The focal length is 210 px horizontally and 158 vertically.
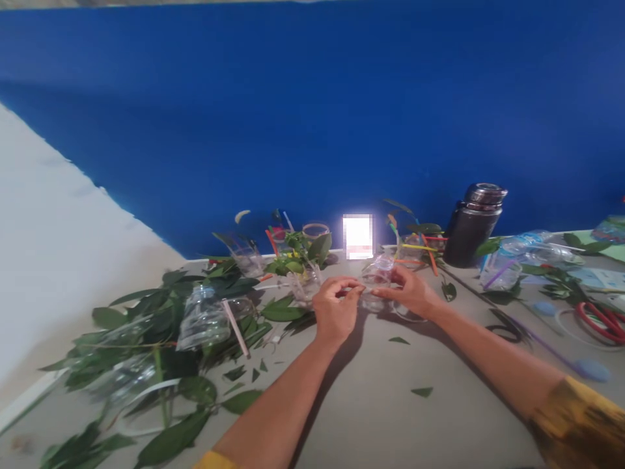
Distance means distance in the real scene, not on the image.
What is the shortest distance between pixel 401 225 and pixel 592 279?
470 mm

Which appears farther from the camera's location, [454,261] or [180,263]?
[180,263]

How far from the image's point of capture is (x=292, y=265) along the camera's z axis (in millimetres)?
360

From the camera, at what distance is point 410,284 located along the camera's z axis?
1.070 feet

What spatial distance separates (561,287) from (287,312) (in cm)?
59.0

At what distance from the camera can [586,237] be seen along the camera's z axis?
0.434m

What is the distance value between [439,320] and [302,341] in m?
0.244

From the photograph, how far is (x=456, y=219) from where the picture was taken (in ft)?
1.283

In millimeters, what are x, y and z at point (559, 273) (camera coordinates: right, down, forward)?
(565, 121, 361)

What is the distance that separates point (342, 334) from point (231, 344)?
0.716 feet

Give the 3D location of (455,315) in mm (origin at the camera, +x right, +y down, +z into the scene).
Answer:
(213, 164, 270)

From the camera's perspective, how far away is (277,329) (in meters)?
0.415

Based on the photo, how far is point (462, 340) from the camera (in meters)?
0.259

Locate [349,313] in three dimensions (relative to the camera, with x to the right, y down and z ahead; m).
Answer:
(0.058, 0.161, 0.313)

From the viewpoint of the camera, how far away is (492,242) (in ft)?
1.162

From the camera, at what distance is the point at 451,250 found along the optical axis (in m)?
0.456

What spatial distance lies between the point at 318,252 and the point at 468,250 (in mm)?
361

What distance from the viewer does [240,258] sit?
1.978 ft

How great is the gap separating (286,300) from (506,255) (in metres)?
0.586
